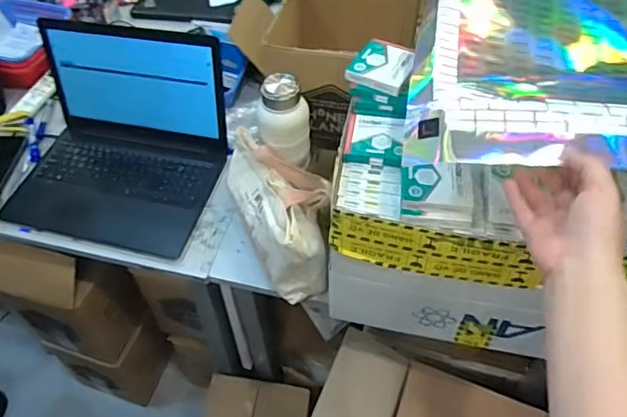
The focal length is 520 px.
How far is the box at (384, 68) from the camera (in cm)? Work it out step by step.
Endpoints: (347, 66), (408, 79)
Real size ~ 8.8 cm
Size in pixels = sqrt((408 - 347)**2 + (79 - 66)**2) = 62 px
Depth = focal length * real size / size in pixels = 520 * 8.8 / 62 = 73.8 cm
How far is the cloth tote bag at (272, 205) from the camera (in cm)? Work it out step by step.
Endpoints: (242, 126), (316, 297)
Real size ~ 29.5 cm
Size in pixels = sqrt((316 - 242)**2 + (297 - 126)**2) = 186 px
Depth = focal length * real size / size in pixels = 520 * 29.5 / 186 = 82.5 cm
